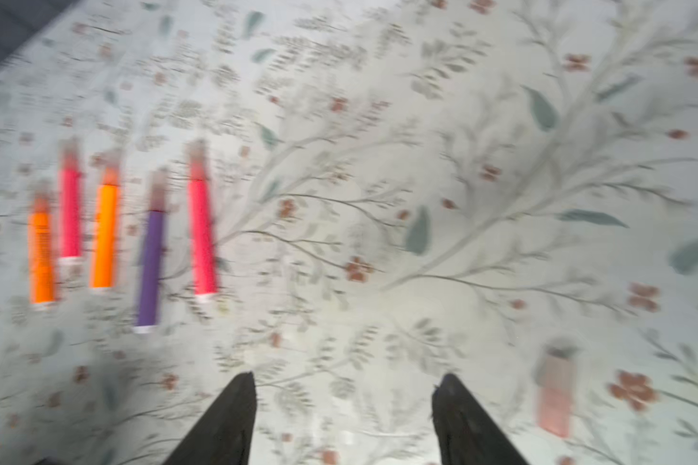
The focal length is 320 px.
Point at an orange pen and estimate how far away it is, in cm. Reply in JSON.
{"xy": [106, 217], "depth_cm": 31.0}
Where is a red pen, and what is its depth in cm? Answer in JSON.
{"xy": [198, 197], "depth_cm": 27.7}
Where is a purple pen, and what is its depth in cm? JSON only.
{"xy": [148, 318], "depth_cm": 26.9}
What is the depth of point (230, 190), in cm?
28.1
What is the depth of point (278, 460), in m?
0.221
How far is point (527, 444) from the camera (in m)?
0.178
